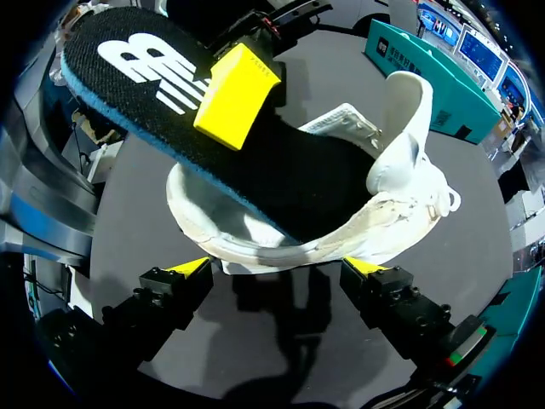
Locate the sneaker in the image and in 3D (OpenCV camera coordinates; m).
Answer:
[375, 212], at (0.052, 0.009, 0.084)

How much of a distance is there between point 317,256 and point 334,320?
112 millimetres

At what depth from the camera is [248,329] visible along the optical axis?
0.147 meters

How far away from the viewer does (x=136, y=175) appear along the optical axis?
0.743ft

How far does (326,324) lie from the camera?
0.481 ft

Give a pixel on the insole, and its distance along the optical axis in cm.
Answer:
[162,94], 4.4 cm

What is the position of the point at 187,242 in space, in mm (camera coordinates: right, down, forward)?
(-102, 54, 186)

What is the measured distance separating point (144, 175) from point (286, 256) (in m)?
0.255

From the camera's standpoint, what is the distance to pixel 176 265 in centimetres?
17.5

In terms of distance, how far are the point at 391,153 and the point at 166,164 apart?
0.272 meters

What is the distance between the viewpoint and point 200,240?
94 millimetres

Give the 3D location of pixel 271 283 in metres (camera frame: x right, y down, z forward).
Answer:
(-0.005, 0.089, 0.168)

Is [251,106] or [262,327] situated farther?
[262,327]

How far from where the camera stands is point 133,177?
0.741ft

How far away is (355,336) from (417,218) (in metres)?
0.139

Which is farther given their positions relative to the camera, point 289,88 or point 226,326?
point 289,88

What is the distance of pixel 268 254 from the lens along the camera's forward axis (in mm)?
99

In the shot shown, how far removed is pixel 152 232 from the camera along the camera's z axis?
190mm

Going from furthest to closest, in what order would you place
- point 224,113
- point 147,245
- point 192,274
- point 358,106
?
point 358,106 > point 147,245 > point 192,274 > point 224,113
